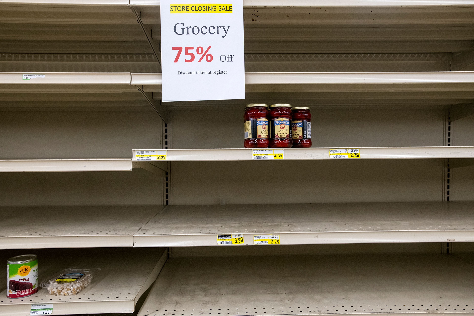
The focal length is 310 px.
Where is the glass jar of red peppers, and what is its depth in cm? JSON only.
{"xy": [256, 126], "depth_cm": 81.2}
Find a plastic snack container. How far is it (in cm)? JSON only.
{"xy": [69, 281], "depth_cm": 79.9}
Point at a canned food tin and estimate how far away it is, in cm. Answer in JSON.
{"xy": [22, 275], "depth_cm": 77.1}
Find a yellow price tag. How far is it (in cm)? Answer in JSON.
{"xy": [150, 155], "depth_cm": 76.5}
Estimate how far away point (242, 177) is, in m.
1.14
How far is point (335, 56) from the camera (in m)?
1.09
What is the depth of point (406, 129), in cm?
114.6
